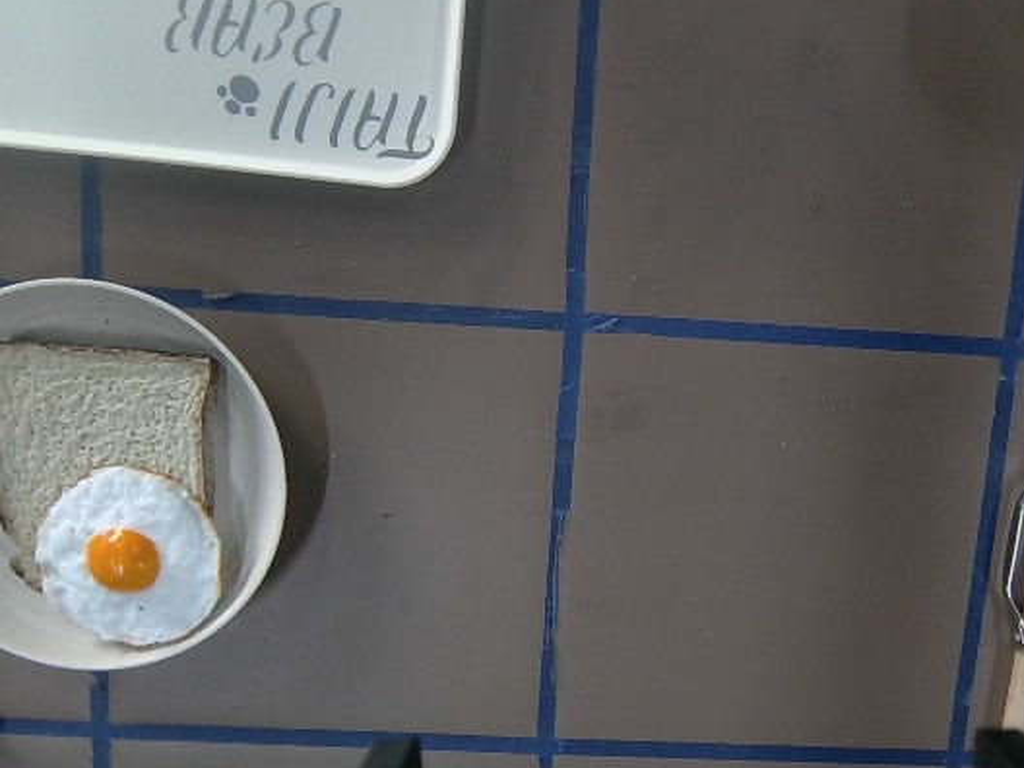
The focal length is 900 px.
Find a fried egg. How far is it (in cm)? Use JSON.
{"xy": [127, 551], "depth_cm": 44.8}
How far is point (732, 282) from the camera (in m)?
0.477
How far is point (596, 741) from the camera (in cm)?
51.4
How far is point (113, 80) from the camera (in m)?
0.444
